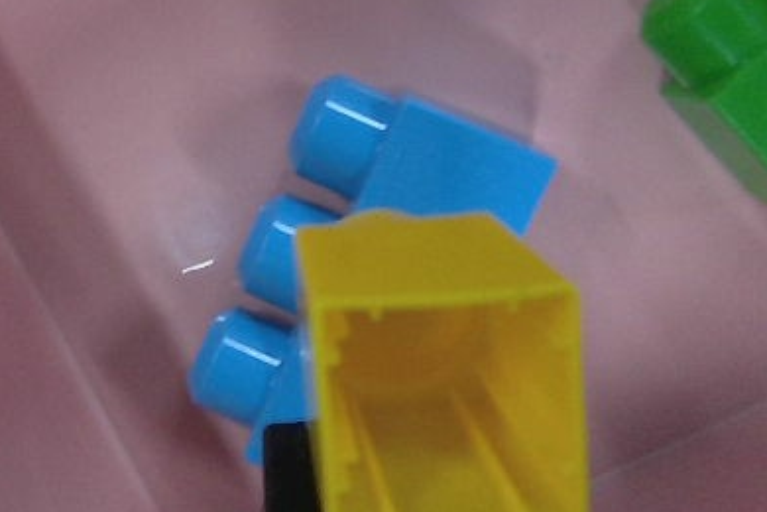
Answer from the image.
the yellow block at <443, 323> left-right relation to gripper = Right
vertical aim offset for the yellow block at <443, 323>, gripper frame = Up by 3 centimetres
